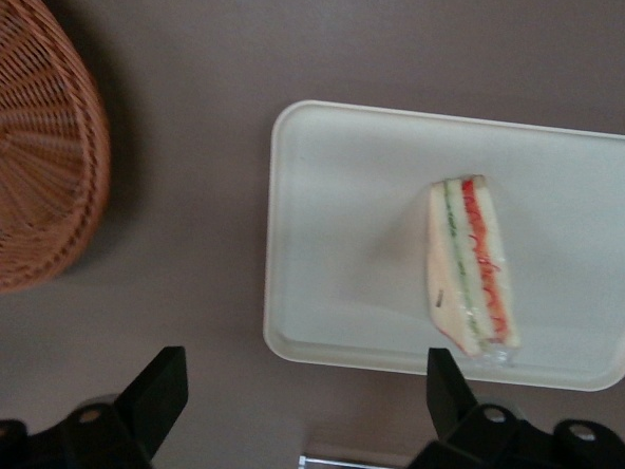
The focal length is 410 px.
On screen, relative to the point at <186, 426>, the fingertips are higher.
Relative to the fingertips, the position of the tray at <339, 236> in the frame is higher.
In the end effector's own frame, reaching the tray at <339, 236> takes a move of 1.2 cm right, 0.0 cm up and 22.9 cm forward.
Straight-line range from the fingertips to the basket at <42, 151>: 33.6 cm.
